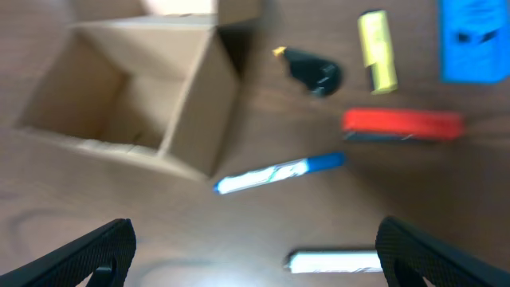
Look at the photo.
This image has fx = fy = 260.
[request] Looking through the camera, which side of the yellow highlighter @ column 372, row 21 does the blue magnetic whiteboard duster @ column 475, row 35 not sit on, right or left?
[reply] Left
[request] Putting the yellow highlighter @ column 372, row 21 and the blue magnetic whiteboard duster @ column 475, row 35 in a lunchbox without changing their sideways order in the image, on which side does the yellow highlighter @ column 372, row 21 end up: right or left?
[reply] Left
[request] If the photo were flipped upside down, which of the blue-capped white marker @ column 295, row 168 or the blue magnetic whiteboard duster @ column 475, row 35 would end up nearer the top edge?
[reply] The blue-capped white marker
